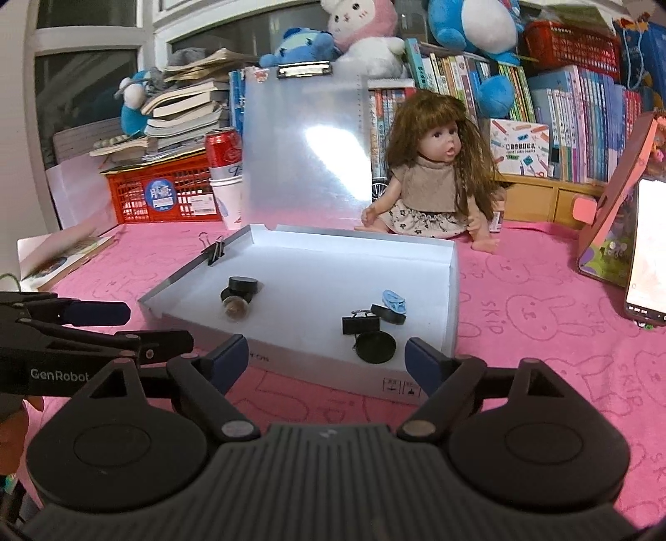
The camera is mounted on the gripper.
The point at [584, 378] — depth, in m?
0.189 m

For this image, determine the depth of the point at [347, 385]. Answer in m.
0.213 m

If I'm looking through this camera, how far away is the point at [414, 266], in m?
0.373 m

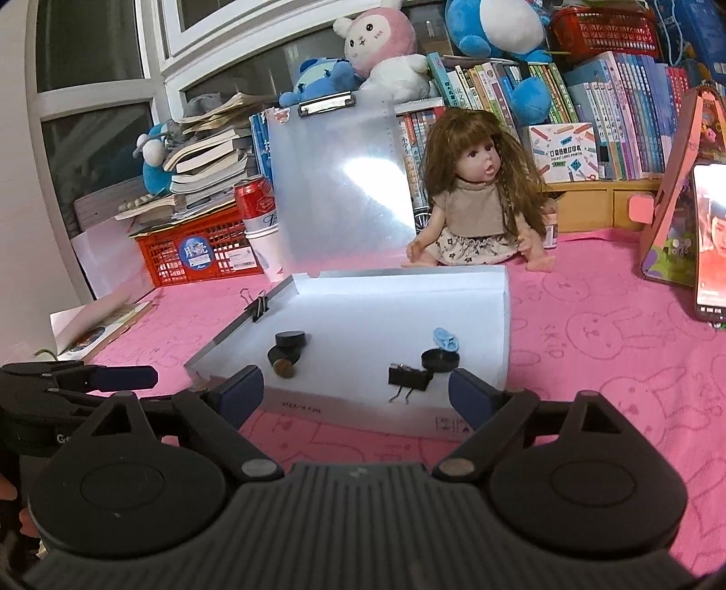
The point at [115, 271] — depth, in m?
0.654 m

For this image, determine the depth of the point at [261, 484]. Answer in m.
0.050 m

If I'm looking through this camera, how far away is the point at [603, 224], in m?
0.453 m

